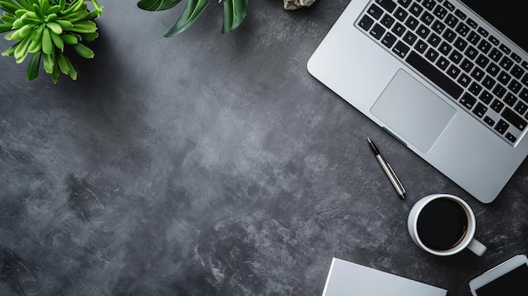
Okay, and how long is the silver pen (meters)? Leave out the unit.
0.105
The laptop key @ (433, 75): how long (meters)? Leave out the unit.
0.094
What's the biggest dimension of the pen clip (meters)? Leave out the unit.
0.050
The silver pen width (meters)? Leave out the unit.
0.012
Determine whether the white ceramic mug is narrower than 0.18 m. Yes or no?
yes
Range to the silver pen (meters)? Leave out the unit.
1.184
